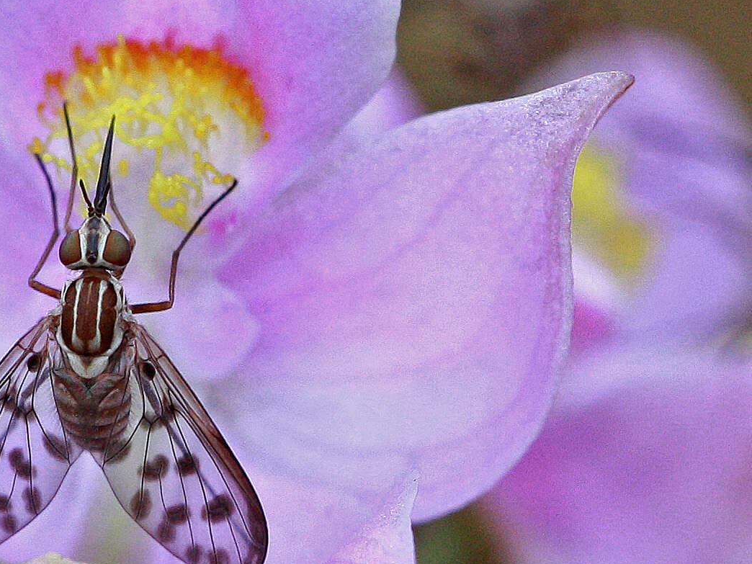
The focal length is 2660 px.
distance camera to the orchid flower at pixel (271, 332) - 75 mm.
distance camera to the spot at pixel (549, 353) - 68 mm.
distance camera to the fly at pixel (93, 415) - 71 mm.
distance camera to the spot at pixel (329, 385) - 74 mm.
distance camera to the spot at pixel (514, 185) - 68 mm.
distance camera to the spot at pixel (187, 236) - 75 mm.
